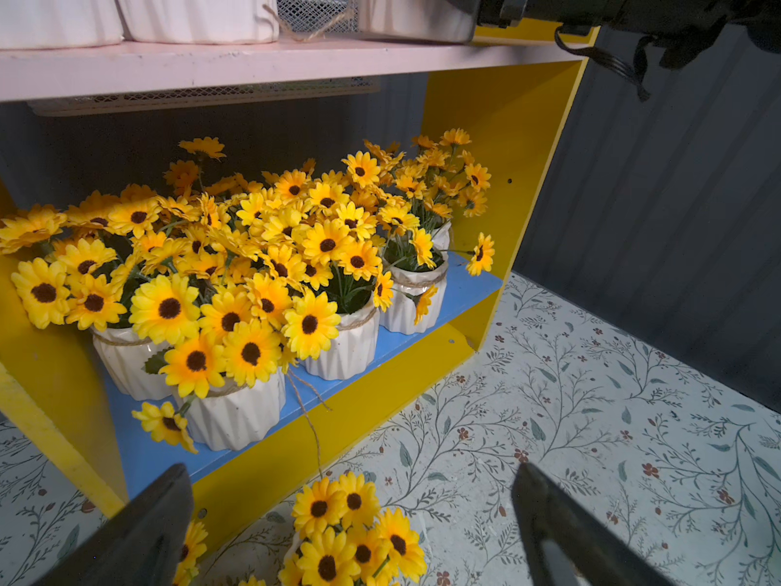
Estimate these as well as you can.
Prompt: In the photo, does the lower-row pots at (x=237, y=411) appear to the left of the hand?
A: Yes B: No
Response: A

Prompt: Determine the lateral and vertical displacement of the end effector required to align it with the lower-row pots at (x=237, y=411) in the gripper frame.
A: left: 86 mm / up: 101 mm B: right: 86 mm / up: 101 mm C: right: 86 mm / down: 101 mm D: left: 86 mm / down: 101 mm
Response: D

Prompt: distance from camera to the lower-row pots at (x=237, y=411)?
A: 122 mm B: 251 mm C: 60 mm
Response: B

